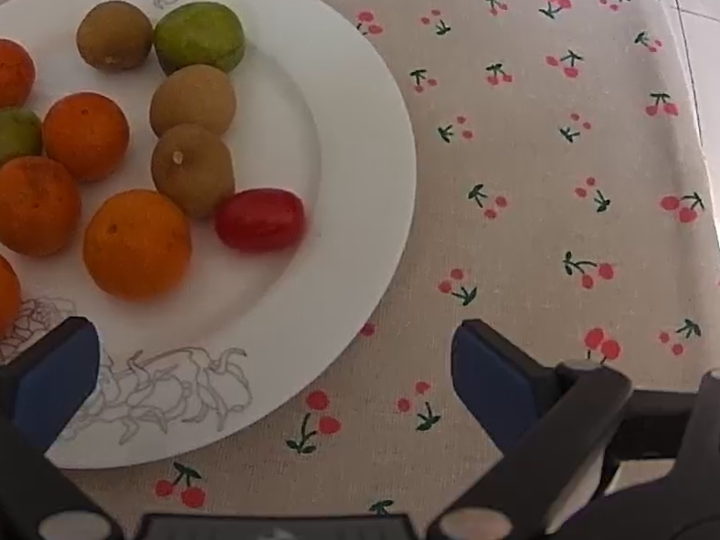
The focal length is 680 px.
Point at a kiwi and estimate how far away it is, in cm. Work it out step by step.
Location: (189, 159)
Opposite edges: (161, 137), (224, 199)
Span in pixels = √((224 - 161)² + (199 - 137)²) = 88 px
True span ≈ 2.7 cm
Distance from the camera = focal length × true span / span in pixels = 680 × 2.7 / 88 = 20.9 cm
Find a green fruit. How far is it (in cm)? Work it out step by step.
Location: (204, 31)
Opposite edges: (153, 39), (243, 35)
Span in pixels = √((243 - 153)² + (39 - 35)²) = 90 px
True span ≈ 3.2 cm
Distance from the camera = focal length × true span / span in pixels = 680 × 3.2 / 90 = 24.2 cm
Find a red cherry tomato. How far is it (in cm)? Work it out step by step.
Location: (255, 220)
Opposite edges: (215, 226), (305, 214)
Span in pixels = √((305 - 215)² + (226 - 214)²) = 91 px
True span ≈ 2.7 cm
Distance from the camera = focal length × true span / span in pixels = 680 × 2.7 / 91 = 20.2 cm
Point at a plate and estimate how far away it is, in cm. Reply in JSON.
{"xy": [204, 361], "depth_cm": 18.6}
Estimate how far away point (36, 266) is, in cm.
21.4
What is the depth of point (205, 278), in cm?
20.7
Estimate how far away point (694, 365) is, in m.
0.18
